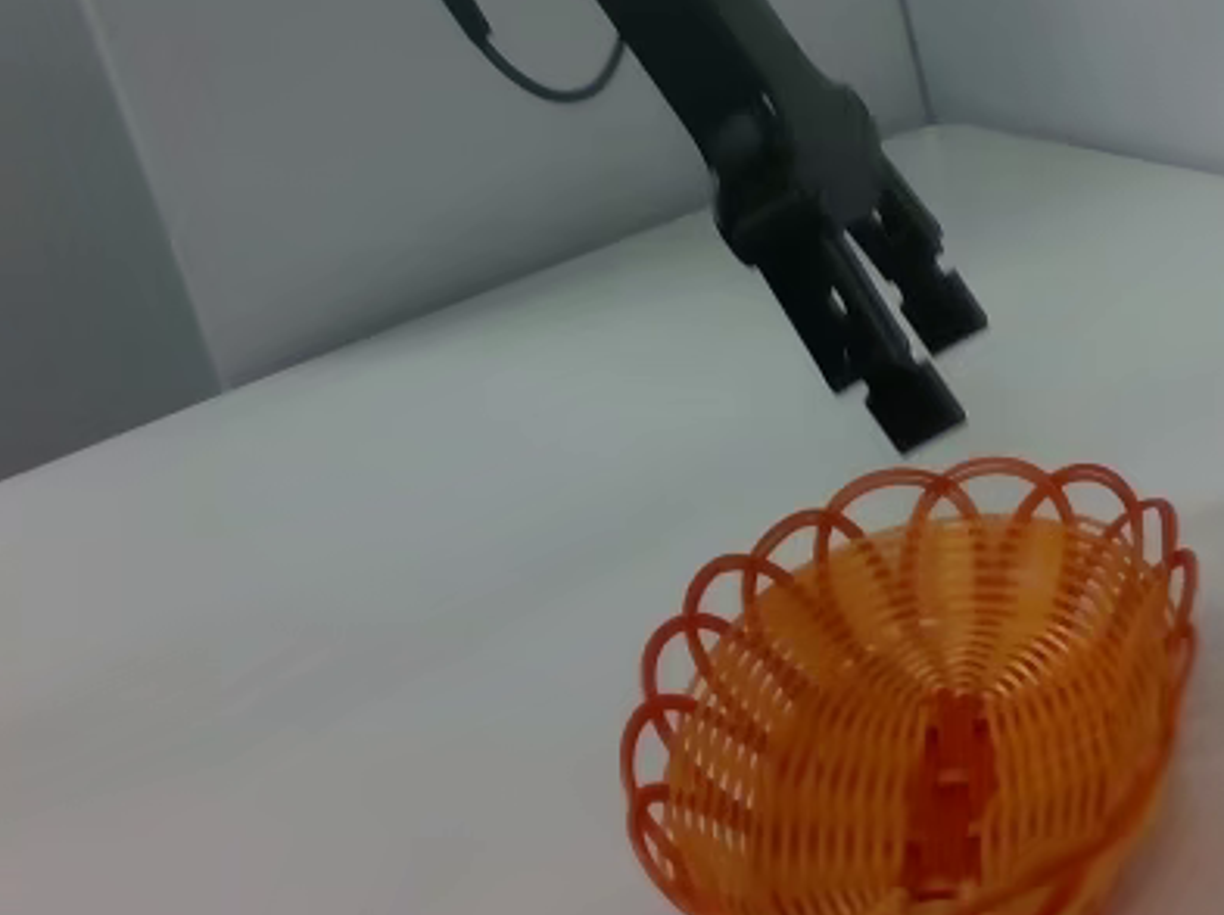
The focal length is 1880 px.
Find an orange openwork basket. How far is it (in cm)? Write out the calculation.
Pixel: (914, 726)
Endpoints: (646, 698), (1181, 698)
Size in pixels = 1181 - 646 = 535 px
True size: about 12.1 cm
Distance = focal length * true size / size in pixels = 1880 * 12.1 / 535 = 42.5 cm
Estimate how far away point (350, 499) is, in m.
0.713
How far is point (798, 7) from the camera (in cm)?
97.1
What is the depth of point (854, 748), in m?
0.445
